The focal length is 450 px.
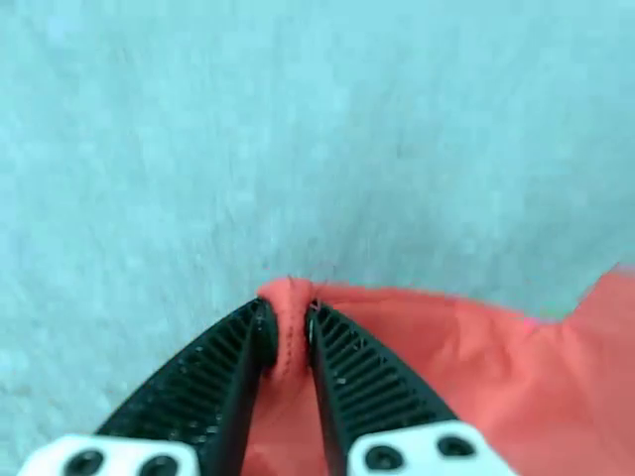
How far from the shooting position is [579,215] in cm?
36.1

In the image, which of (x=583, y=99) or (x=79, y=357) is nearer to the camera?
(x=79, y=357)

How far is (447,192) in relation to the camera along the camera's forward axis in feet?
1.136

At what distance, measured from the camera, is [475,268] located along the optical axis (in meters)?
0.332

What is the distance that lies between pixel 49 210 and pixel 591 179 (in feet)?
1.345

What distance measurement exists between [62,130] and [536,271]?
1.165 feet

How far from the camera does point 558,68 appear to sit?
38.9 centimetres

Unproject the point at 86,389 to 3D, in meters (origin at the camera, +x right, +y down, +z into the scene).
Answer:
(-0.129, 0.093, 0.268)

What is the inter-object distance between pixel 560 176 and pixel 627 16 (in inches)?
6.40

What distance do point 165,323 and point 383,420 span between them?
0.226 metres

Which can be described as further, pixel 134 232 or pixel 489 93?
pixel 489 93

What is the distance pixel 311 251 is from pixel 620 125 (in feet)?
0.976

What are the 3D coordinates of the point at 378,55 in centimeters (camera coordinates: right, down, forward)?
(5.9, -14.2, 36.2)

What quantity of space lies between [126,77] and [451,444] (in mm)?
327

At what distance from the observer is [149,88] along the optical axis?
32.7 centimetres

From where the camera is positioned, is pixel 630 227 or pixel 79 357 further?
pixel 630 227

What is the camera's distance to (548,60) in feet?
1.274

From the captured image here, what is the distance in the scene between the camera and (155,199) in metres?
0.308

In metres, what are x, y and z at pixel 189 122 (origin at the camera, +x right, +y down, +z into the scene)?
(-0.084, -0.079, 0.326)

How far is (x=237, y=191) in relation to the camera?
31.8 centimetres

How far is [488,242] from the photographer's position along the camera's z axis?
0.341 m
